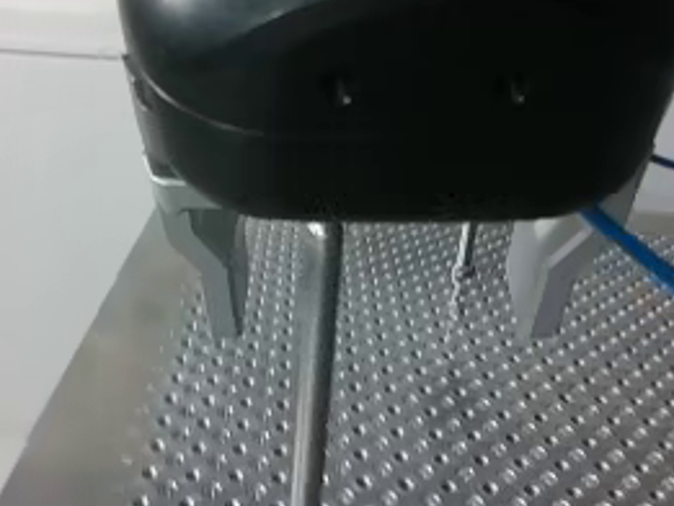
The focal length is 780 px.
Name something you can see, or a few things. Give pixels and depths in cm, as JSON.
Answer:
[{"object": "thin upright post", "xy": [313, 398], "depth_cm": 25.8}]

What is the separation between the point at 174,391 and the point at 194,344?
5.2cm

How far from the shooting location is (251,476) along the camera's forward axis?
364mm

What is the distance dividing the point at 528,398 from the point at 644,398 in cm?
6.8

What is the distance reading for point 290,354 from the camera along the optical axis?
18.47 inches

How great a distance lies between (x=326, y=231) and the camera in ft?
0.769

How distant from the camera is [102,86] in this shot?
1.133 m

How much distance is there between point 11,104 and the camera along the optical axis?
114.2cm

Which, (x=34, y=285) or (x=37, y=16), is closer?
(x=37, y=16)

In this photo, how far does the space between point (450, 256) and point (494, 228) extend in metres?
0.088

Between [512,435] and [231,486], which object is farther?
[512,435]

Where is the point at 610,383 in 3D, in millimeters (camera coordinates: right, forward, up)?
(162, 467, -77)

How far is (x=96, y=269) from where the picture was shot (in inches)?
49.22

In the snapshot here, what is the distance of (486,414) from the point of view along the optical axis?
1.400ft

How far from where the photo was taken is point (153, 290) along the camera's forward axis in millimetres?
532

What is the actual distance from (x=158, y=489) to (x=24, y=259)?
986 mm

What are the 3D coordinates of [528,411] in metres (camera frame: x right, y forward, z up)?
(0.105, 0.431, -0.088)
